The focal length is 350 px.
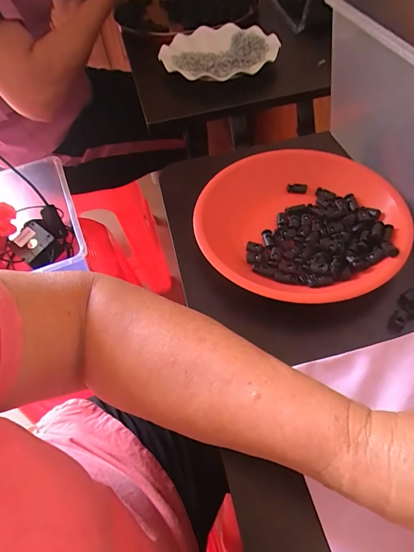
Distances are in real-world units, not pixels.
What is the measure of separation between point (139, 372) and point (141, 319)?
0.037 meters

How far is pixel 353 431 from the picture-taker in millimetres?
168

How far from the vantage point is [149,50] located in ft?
2.430

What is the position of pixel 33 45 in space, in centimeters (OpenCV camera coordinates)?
(-27.3, -36.2, 55.0)

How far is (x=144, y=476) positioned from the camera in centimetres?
38.3

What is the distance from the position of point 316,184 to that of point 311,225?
0.208ft

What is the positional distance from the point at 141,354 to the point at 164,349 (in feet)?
0.052

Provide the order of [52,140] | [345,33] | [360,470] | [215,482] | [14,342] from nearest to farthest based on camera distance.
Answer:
[360,470]
[14,342]
[345,33]
[215,482]
[52,140]

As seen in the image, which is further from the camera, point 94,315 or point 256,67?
point 256,67

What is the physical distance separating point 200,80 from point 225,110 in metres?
0.065

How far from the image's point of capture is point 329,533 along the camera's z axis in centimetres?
20.9

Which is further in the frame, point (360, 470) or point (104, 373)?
point (104, 373)

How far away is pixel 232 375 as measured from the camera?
20.6cm

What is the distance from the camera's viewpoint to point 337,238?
0.321 meters

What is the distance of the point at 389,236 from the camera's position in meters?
0.319

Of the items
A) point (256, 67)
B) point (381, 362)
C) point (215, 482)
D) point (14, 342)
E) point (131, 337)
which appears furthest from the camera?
point (256, 67)

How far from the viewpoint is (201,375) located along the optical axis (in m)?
0.213

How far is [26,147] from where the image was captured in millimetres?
759

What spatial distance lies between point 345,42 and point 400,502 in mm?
424

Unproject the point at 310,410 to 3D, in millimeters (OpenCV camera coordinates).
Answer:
(53, 69, 180)

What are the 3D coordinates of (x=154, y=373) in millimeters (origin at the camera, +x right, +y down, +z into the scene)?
(-34, 62, 224)

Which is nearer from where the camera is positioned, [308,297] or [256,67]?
[308,297]

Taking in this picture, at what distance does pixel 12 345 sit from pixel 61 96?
0.584m
